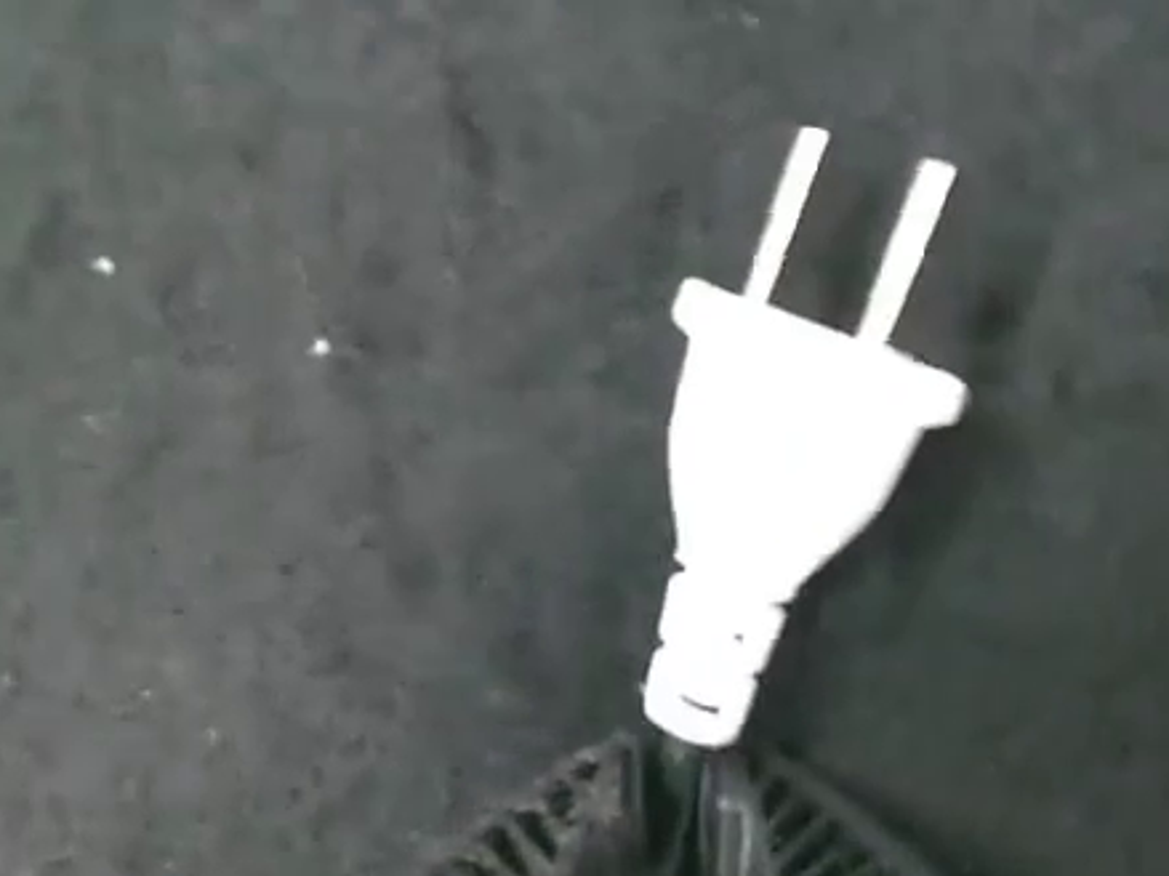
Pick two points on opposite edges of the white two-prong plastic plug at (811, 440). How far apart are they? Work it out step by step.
Actual size ≈ 2.1 cm
Opposite edges: (668, 431), (915, 448)
Size in pixels = sqrt((915 - 668)^2 + (448 - 431)^2) = 248 px
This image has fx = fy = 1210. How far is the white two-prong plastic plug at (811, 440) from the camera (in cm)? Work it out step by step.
Depth = focal length * actual size / size in pixels = 1210 * 2.1 / 248 = 10.2 cm
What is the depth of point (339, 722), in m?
0.127
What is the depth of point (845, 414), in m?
0.097
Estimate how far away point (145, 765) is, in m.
0.133
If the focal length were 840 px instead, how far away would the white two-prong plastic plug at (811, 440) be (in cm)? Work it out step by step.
Depth = focal length * actual size / size in pixels = 840 * 2.1 / 248 = 7.1 cm
